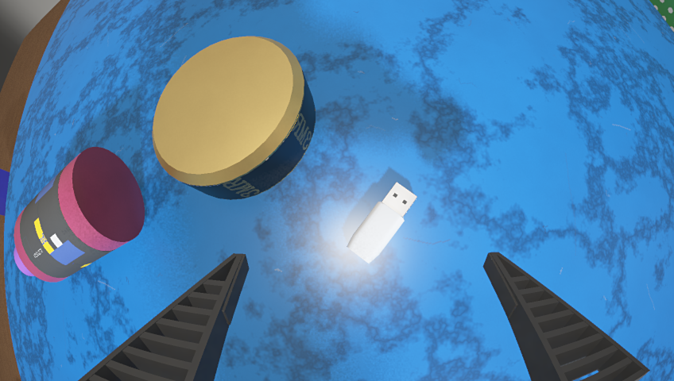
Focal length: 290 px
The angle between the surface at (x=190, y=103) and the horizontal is 0 degrees.
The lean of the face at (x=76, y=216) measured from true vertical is 54 degrees.
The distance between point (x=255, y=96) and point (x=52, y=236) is 0.134 m.
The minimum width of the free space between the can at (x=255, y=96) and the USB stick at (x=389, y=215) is 0.043 m.
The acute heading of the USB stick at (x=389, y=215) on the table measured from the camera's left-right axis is 52 degrees.
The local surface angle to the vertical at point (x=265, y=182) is 0 degrees.
